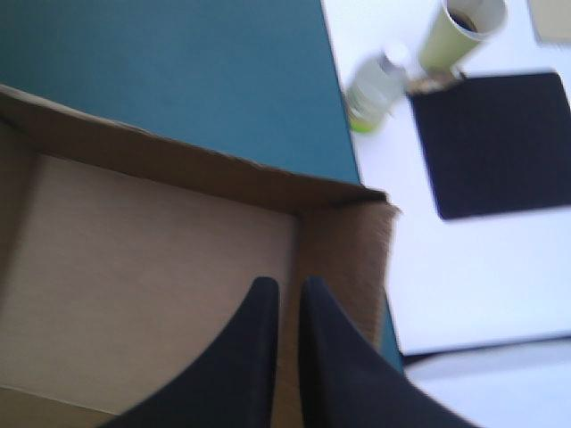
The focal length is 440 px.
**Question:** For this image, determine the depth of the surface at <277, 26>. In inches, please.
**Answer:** 16.5

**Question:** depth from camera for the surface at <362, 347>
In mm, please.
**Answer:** 85

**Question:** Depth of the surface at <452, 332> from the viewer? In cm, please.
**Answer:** 40.5

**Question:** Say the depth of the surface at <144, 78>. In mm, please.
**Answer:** 388

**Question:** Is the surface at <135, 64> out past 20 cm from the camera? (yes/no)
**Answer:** yes

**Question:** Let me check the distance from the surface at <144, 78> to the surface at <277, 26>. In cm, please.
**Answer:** 13.3

